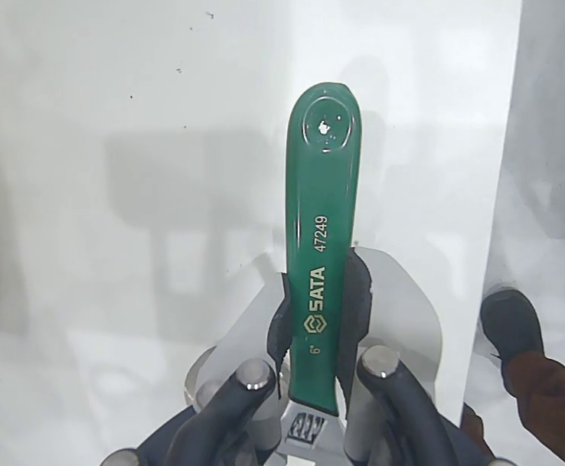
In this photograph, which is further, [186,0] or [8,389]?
[8,389]

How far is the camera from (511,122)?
2.163 ft

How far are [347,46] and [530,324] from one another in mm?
800

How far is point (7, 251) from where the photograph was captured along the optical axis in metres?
0.188

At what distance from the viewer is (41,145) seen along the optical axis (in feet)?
0.558

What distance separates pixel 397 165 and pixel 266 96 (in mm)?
55

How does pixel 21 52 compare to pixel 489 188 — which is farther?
pixel 21 52

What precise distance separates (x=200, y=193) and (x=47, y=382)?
0.145m

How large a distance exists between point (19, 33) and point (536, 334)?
0.893 meters

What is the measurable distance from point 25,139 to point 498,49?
7.54 inches

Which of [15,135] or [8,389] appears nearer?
[15,135]

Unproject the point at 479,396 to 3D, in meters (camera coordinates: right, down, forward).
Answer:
(0.459, 0.385, 0.779)

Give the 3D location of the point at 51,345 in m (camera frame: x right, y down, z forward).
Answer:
(-0.123, 0.059, 0.197)

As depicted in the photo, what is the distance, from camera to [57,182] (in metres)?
0.173

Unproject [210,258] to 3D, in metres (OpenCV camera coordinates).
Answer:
(-0.033, 0.012, 0.165)

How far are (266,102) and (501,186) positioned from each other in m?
0.691

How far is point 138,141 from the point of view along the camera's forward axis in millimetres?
160

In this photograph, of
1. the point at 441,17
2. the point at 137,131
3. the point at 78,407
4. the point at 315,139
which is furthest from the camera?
the point at 78,407

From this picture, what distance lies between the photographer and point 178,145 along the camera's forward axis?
157mm

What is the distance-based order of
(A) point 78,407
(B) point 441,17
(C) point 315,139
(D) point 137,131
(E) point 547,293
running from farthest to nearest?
(E) point 547,293 → (A) point 78,407 → (D) point 137,131 → (B) point 441,17 → (C) point 315,139

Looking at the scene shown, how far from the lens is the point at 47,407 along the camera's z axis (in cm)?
20.9

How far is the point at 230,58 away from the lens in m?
0.145

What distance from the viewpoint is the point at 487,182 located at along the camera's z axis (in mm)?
132
